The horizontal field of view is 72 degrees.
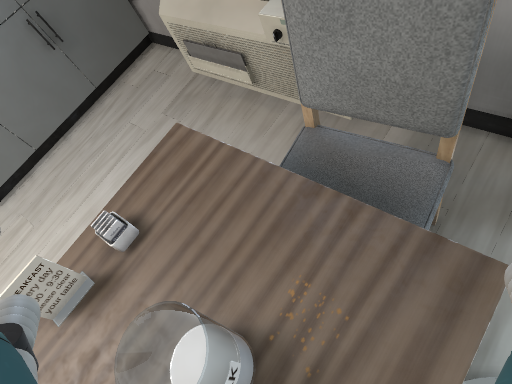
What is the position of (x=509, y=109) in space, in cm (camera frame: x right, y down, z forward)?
(93.3, -30.4, 129.7)

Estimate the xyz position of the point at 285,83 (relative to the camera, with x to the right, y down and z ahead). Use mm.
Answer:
(134, -494, 1604)

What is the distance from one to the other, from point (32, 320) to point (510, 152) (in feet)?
5.39

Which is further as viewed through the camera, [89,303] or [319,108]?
[319,108]

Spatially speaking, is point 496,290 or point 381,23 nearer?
point 496,290

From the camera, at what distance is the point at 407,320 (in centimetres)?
52.1

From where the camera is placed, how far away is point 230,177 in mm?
758

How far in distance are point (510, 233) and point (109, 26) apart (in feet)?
7.80

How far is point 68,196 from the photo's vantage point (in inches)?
79.65

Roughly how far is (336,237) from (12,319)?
54.8 centimetres

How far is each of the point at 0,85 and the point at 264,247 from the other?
1.98 meters

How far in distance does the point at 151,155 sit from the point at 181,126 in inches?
4.11

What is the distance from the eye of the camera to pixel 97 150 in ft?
7.05

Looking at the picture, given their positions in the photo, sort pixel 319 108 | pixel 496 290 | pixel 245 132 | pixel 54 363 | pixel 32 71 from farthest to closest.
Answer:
pixel 32 71, pixel 245 132, pixel 319 108, pixel 54 363, pixel 496 290

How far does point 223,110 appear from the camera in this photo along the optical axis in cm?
198.0

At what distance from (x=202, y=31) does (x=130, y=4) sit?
0.94 meters

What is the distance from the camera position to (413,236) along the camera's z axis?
57.8cm

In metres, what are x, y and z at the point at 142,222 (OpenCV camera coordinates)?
(-0.248, 0.067, 0.771)

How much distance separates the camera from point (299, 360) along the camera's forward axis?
539mm

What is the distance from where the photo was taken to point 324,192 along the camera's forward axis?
0.67m

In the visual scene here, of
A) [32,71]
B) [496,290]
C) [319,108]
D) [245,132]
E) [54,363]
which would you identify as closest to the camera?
[496,290]

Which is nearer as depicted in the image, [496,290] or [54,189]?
[496,290]

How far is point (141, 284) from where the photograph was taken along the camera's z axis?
694 mm
